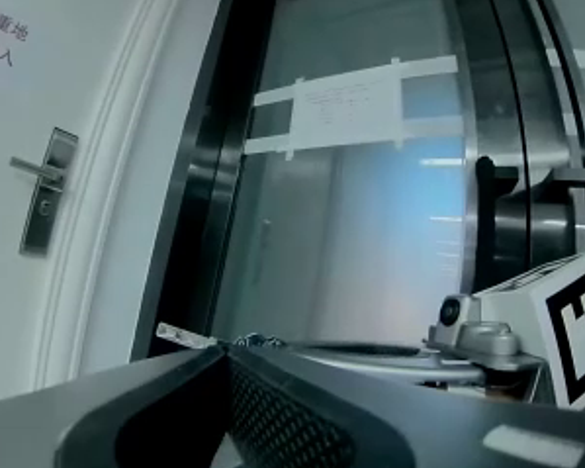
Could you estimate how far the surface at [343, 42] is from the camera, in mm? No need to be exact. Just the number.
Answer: 827
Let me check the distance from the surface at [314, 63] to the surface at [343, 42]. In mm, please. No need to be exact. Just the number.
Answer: 115
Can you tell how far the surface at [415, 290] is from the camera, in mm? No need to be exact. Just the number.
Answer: 629
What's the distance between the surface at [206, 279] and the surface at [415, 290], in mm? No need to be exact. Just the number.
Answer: 568
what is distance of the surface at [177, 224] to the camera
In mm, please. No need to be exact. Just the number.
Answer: 810
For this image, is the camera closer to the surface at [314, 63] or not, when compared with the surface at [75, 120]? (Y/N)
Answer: N
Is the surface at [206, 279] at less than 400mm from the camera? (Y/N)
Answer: N
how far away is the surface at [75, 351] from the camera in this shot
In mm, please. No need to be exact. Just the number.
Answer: 601
